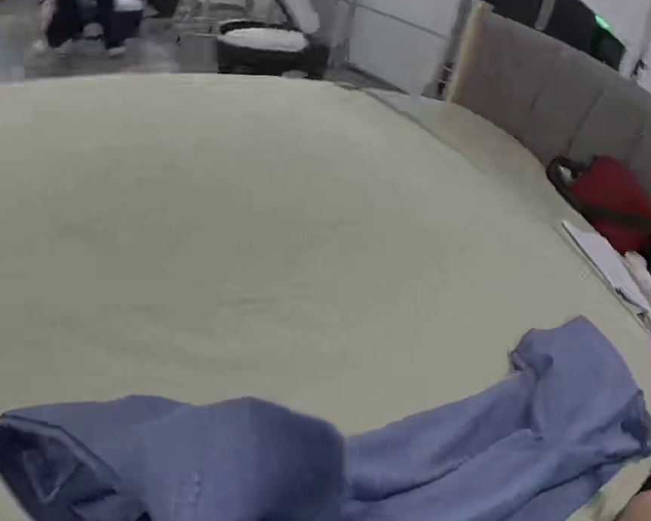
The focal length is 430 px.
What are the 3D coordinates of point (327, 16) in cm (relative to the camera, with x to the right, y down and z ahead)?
(15.2, -214.7, 348.6)

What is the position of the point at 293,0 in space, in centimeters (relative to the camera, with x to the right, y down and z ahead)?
(-8.9, -158.9, 236.3)

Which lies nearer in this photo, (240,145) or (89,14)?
(240,145)

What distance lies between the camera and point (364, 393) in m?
0.359

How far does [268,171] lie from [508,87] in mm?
960

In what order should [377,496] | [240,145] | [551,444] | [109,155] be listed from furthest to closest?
[240,145] > [109,155] > [551,444] > [377,496]

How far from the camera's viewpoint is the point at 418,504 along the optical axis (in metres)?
0.276

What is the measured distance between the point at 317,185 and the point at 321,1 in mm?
3636

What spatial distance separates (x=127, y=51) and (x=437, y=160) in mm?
2913

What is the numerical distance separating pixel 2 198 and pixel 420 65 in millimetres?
2982

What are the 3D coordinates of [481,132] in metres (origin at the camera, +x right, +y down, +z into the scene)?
(0.458, -0.366, 1.179)

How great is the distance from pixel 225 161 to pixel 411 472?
0.498 meters

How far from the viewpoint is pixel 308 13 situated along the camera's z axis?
245.0 centimetres

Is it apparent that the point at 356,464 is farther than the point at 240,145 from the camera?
No

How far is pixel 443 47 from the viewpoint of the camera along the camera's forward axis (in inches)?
105.87

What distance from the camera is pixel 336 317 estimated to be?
42.3cm

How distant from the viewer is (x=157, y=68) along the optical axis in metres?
2.547

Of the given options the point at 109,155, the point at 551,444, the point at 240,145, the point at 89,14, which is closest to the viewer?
the point at 551,444

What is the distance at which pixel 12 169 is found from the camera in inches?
19.31

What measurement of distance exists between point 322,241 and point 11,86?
32.64 inches

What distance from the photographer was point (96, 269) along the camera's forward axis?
0.382 m

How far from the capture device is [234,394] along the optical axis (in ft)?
1.047

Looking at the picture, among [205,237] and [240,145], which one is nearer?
[205,237]
